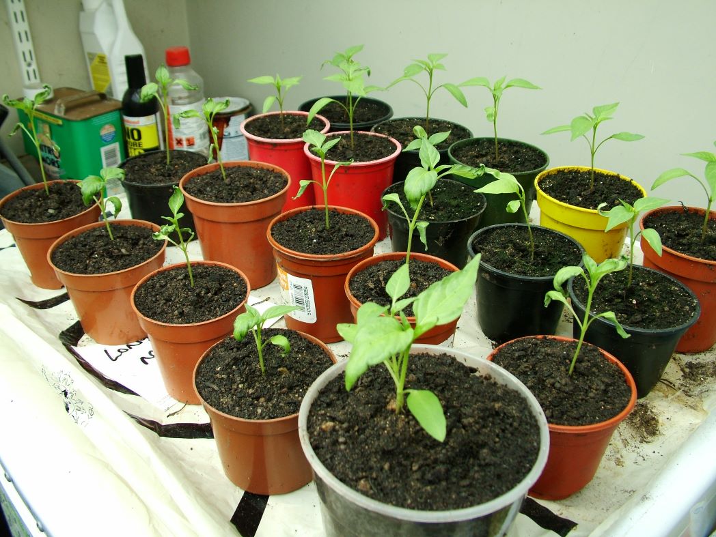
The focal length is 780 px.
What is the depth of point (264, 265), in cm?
68.4
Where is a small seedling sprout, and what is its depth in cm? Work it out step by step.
Pixel: (400, 336)
Edge pixels: (396, 412), (476, 256)
Size in pixels = √((476 − 396)² + (412 − 256)²) = 175 px
Actual size ≈ 8.5 cm
Distance = focal length × actual size ÷ size in pixels = 780 × 8.5 ÷ 175 = 37.9 cm
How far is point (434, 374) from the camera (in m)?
0.453
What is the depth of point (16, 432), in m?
0.436
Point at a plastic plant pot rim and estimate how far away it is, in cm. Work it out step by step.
Pixel: (428, 513)
Edge pixels: (305, 453), (548, 445)
Size in pixels = √((548 − 305)² + (453 − 445)²) = 243 px
Actual size ≈ 12.1 cm
Distance = focal length × actual size ÷ size in pixels = 780 × 12.1 ÷ 243 = 38.8 cm
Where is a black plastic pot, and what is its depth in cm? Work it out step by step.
Pixel: (639, 341)
Edge pixels: (576, 323), (673, 351)
Size in pixels = √((673 − 576)² + (351 − 323)²) = 101 px
Actual size ≈ 6.7 cm
Distance = focal length × actual size ÷ size in pixels = 780 × 6.7 ÷ 101 = 51.7 cm
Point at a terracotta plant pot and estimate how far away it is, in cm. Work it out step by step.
Pixel: (575, 444)
Edge pixels: (559, 498), (603, 351)
Size in pixels = √((603 − 559)² + (498 − 351)²) = 153 px
Actual size ≈ 9.1 cm
Distance = focal length × actual size ÷ size in pixels = 780 × 9.1 ÷ 153 = 46.4 cm
